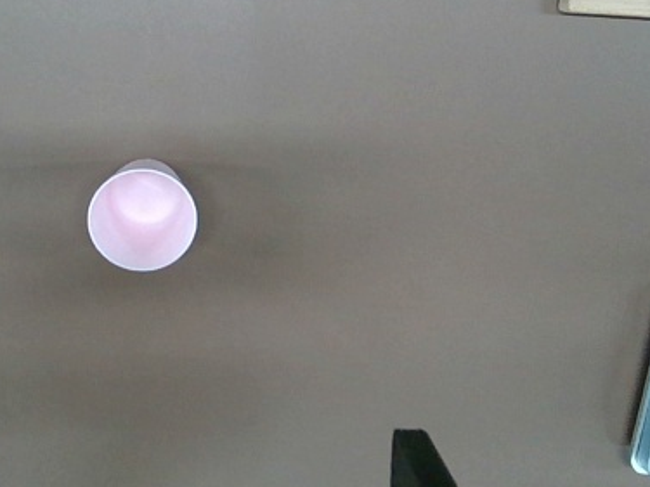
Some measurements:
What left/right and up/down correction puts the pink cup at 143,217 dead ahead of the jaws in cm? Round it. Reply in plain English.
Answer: Approximately 7 centimeters to the left and 1 centimeter up.
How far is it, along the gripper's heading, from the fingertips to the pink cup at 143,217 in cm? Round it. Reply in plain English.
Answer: About 39 centimeters, forward only.
